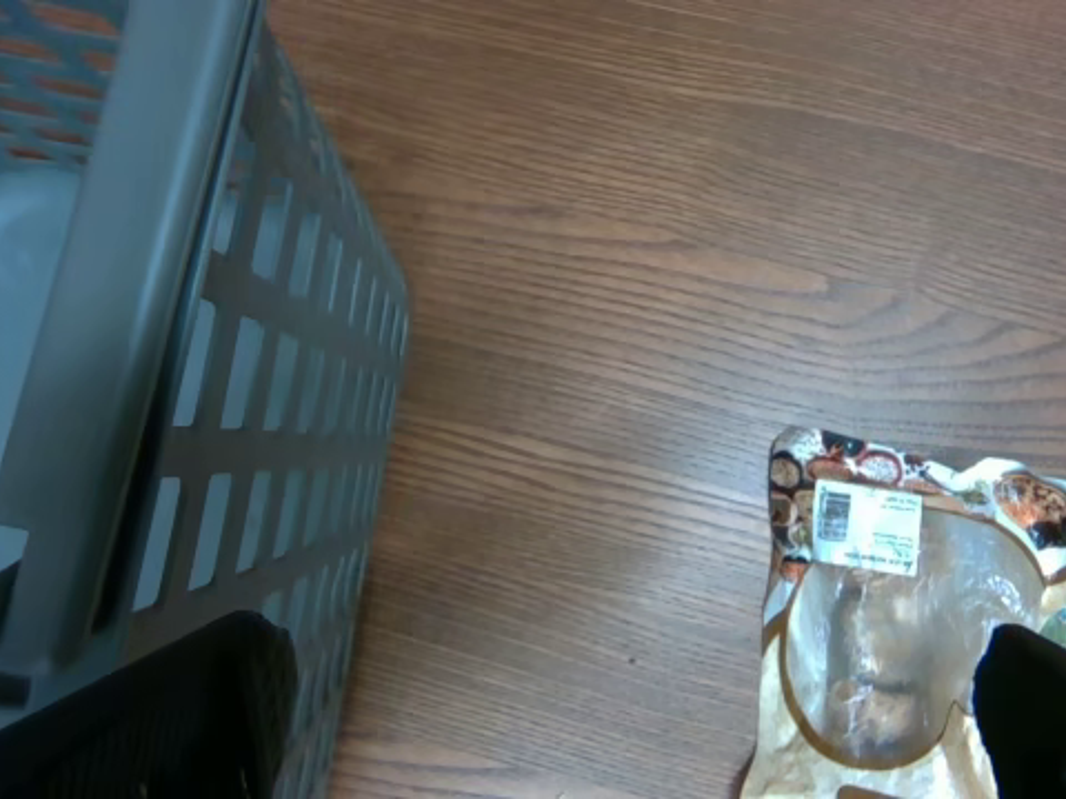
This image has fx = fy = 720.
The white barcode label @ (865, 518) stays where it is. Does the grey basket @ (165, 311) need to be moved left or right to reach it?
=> right
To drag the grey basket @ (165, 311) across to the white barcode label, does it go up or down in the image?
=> down
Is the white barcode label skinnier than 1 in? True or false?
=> False.
